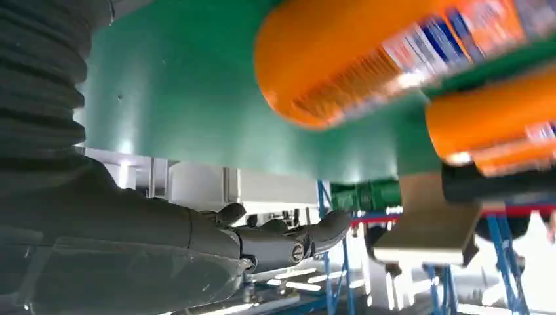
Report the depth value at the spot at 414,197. around 82.4 cm
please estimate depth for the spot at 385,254 around 68.4 cm
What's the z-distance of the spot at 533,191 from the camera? around 50.6 cm
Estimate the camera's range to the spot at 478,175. around 56.0 cm
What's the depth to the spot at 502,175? around 52.1 cm
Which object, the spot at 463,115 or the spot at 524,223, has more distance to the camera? the spot at 524,223
